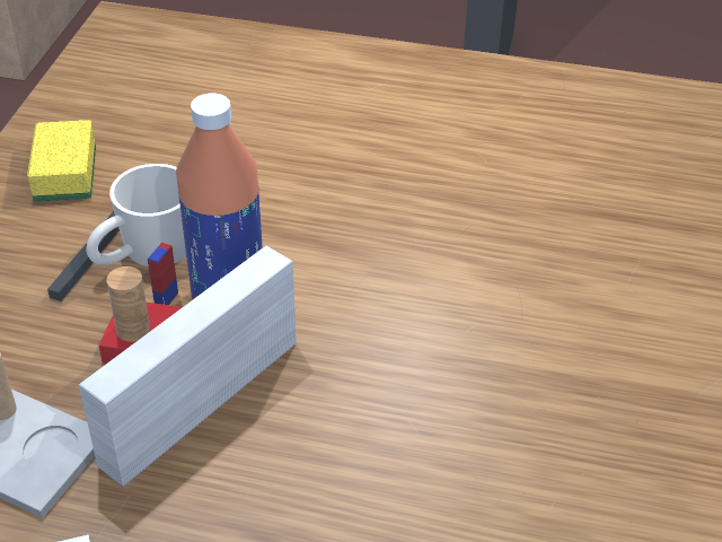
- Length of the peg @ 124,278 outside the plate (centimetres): 5.9
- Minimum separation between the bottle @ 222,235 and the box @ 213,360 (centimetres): 2.1
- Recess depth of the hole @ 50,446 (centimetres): 0.3
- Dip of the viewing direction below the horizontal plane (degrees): 43
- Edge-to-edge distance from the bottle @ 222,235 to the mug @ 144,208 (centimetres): 3.0
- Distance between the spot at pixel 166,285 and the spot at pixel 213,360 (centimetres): 13.2
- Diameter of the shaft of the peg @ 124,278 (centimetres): 2.8
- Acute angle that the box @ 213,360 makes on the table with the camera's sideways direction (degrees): 50
